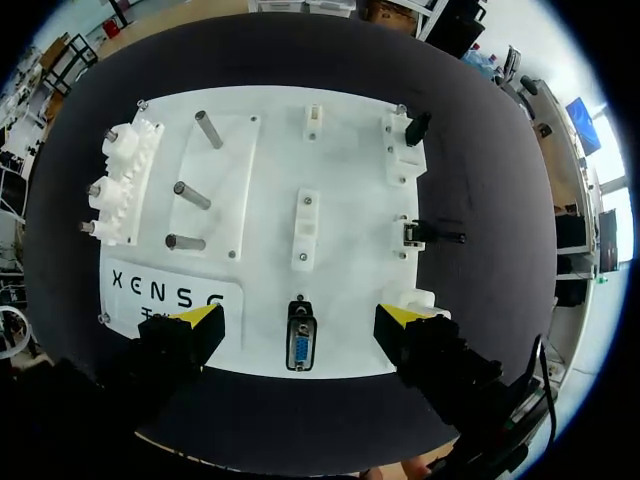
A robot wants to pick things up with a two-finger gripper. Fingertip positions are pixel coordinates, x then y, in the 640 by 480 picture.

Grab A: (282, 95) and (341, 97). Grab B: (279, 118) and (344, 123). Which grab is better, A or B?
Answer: B

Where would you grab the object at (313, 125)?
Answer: [[291, 119], [333, 122]]

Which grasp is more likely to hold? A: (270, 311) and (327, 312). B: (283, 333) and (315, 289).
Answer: A

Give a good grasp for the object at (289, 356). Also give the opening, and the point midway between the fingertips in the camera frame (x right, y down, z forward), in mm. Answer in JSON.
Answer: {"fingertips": [[270, 328], [325, 329]], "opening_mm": 38, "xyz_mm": [-7, 65, 134]}

